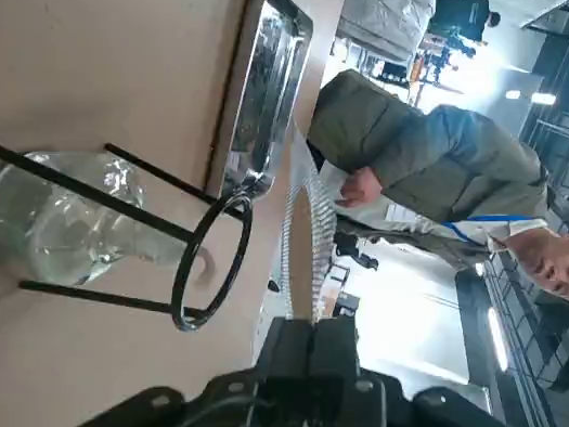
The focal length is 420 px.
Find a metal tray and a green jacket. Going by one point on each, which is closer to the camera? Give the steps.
Metal tray: at (270, 56), depth ≈ 53.5 cm
Green jacket: at (449, 165), depth ≈ 103.9 cm
Compare the depths: 53.5 < 103.9
Answer: metal tray
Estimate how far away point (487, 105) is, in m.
6.540
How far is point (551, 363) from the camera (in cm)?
463.5
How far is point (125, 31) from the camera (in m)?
0.278
